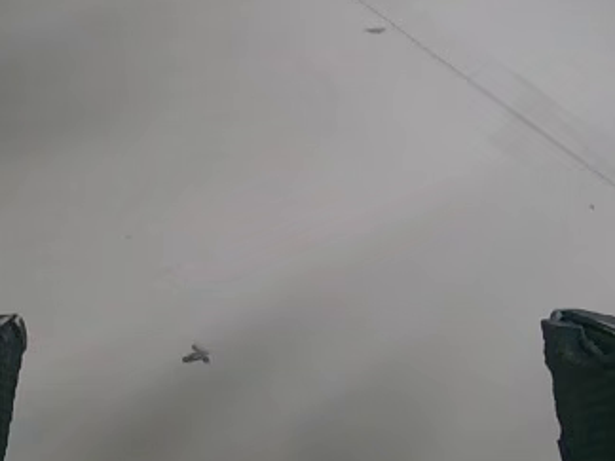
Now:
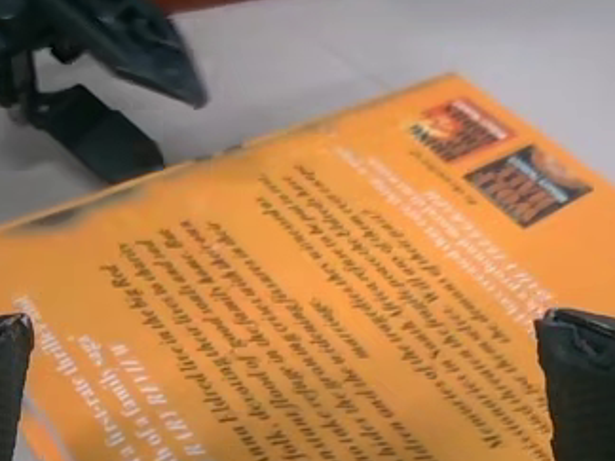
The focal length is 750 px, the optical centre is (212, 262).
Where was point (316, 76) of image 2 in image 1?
out of view
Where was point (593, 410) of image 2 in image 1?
on the gripper
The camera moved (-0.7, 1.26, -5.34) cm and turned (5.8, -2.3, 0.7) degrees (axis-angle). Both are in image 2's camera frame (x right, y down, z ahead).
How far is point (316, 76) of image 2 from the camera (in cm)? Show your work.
Match in image 1: out of view, so can't triangulate
Depth by eye ≈ 43.6 cm
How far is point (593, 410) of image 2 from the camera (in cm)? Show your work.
Match in image 1: it moves with the camera, so can't triangulate
Depth by eye ≈ 8.6 cm
